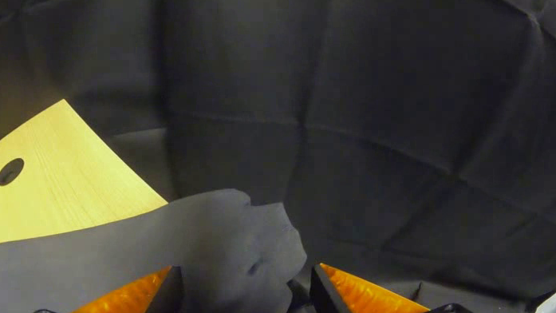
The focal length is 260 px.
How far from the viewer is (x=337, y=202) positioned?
514mm

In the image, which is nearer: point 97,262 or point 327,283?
point 327,283

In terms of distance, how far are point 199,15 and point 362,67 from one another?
272 mm

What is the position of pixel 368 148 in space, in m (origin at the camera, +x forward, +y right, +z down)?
(0.429, 0.159, -0.017)

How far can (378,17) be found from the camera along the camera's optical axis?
307 millimetres

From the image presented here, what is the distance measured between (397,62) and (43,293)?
51.8 cm

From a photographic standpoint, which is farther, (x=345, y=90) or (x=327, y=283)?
(x=345, y=90)

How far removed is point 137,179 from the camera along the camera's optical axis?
0.23 meters

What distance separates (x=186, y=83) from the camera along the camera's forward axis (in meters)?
0.42

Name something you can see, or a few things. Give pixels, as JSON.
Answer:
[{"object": "sleeve cuff", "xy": [246, 259]}]

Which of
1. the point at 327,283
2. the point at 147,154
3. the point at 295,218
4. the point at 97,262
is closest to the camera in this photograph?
the point at 327,283

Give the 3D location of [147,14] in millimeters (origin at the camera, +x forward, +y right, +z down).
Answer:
(341, -215, -287)

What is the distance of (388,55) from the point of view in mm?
336

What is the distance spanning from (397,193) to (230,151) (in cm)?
34.4

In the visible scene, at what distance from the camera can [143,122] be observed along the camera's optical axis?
1.522 feet

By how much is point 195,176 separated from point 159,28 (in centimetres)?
36.0

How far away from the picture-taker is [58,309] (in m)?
0.10

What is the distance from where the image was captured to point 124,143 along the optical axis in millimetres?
458
